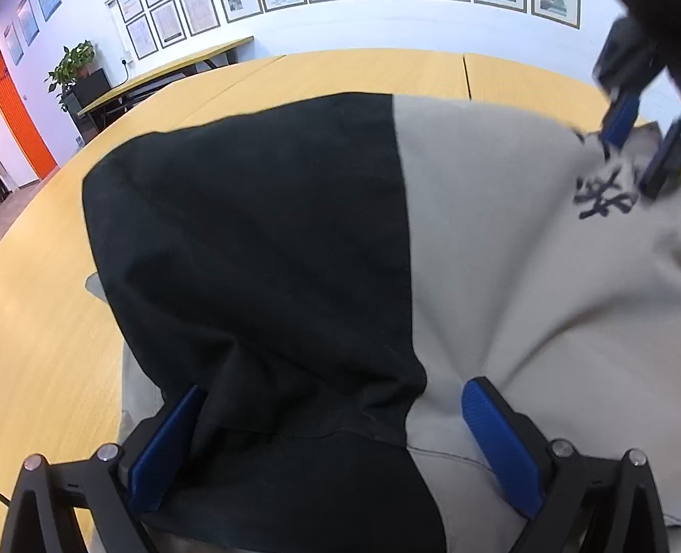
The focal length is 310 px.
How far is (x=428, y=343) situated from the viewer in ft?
0.374

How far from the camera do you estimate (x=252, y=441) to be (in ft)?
0.332

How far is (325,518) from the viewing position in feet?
0.265

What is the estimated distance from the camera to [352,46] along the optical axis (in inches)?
50.51

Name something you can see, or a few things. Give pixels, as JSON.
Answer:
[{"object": "yellow round table", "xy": [29, 355]}]

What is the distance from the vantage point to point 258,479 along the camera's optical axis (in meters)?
0.091

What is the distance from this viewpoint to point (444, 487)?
87mm

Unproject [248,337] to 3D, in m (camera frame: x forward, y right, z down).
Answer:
(0.106, -0.032, 0.021)

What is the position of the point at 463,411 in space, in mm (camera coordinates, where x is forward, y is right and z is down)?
(100, 45, 48)

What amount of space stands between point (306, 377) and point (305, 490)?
0.042 m

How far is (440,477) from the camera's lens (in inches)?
3.54

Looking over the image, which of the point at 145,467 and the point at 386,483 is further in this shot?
the point at 386,483

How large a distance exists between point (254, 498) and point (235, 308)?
68 mm

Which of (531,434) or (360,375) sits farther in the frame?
(360,375)

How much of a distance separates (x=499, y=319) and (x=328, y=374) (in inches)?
2.75

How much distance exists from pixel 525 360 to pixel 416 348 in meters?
0.045

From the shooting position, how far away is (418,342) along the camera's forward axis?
0.115m

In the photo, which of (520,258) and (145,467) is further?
(520,258)
